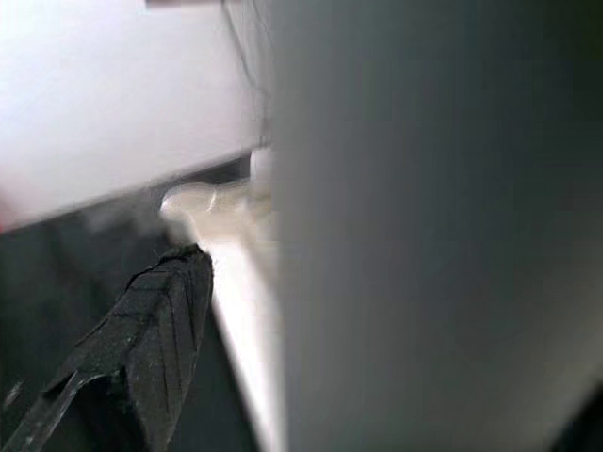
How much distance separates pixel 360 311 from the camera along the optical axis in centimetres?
6.2

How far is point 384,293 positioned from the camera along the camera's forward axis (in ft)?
0.197

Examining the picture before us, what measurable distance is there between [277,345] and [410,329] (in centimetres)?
2.3

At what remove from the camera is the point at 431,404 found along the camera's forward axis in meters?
0.067

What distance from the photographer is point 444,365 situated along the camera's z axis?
0.064 meters

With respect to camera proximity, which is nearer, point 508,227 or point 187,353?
point 508,227

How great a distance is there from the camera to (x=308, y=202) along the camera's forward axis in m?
0.062

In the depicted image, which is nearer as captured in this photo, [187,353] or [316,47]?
[316,47]

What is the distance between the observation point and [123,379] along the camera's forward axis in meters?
0.061

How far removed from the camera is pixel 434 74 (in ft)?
0.163

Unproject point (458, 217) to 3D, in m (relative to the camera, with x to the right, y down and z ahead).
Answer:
(0.023, 0.000, 0.056)

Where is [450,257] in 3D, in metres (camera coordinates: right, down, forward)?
(0.022, 0.006, 0.057)

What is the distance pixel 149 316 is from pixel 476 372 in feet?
0.194

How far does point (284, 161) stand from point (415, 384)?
0.145 feet

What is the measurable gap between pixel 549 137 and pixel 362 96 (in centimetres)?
2.5

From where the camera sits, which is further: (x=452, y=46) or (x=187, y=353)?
(x=187, y=353)

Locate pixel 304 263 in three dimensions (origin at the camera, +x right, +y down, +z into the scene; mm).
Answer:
(0, 7, 66)

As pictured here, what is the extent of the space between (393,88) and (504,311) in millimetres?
39

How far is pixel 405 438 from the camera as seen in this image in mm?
63

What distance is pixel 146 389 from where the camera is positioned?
66 mm

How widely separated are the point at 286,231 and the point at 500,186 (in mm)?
34
